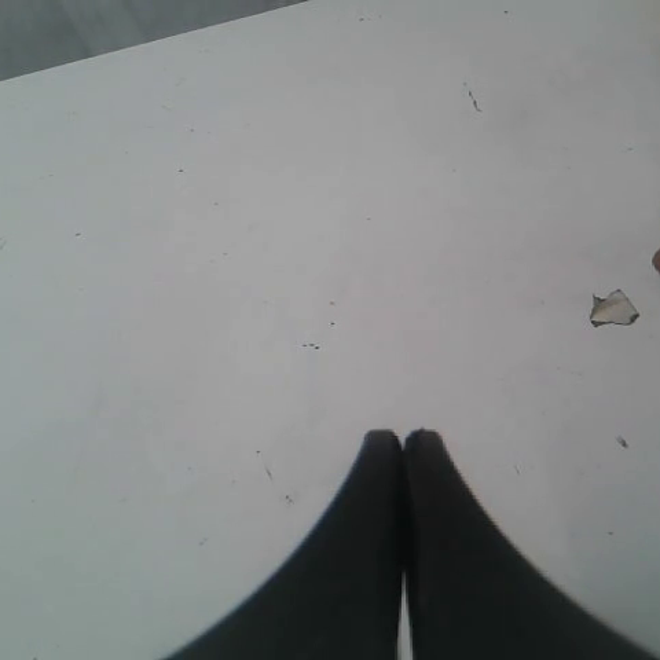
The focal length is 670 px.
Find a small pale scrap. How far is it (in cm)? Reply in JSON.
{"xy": [616, 310], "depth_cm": 31.3}
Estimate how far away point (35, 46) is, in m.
0.772
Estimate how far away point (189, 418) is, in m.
0.315
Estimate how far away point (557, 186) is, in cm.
38.7
